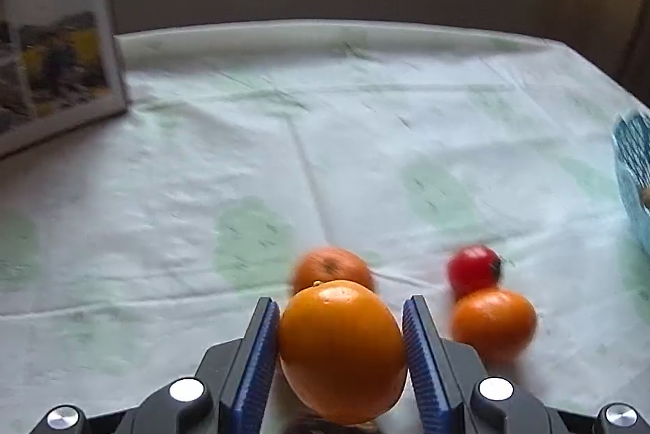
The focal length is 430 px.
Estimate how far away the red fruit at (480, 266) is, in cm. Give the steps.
True size: about 2.8 cm
Endpoints: (448, 278), (500, 259)
Size in the image = sqrt((500 - 448)^2 + (278 - 259)^2) = 55 px
Distance from the camera = focal length * true size / size in the image = 430 * 2.8 / 55 = 21.9 cm
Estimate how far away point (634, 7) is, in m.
0.661
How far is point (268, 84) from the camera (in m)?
0.360
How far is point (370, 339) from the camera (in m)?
0.107
